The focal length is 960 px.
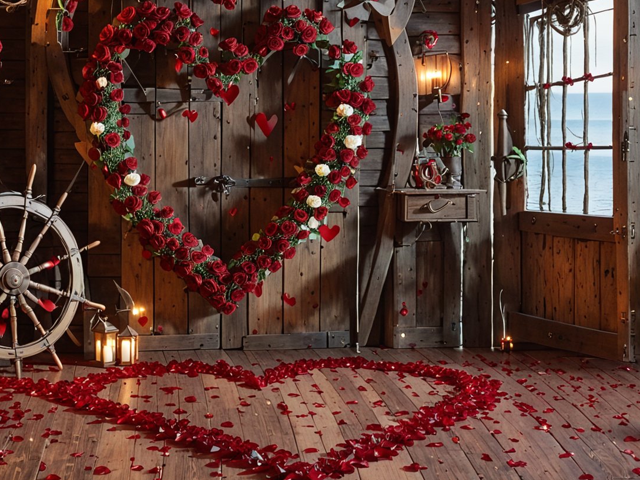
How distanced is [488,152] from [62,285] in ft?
8.74

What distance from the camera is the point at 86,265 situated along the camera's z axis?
5660 mm

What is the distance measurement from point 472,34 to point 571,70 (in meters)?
0.63

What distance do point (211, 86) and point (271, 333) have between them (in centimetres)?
151

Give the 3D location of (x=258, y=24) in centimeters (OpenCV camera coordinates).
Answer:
(-36, -126, 557)

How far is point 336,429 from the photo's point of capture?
4176mm

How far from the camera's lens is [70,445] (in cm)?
397

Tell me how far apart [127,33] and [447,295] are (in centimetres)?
245

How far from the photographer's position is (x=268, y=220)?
18.7 feet

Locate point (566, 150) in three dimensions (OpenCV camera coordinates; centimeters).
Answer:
(148, -54, 572)

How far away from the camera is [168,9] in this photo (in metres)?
5.33

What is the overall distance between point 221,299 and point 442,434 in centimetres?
180

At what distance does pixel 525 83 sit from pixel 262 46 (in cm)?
170

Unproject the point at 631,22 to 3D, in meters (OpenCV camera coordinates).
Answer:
(1.75, -1.22, 5.34)

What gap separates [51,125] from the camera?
5.55 metres

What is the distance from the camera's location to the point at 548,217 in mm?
5809

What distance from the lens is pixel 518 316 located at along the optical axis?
6.01 metres

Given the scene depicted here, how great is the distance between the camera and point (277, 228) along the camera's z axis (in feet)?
18.0
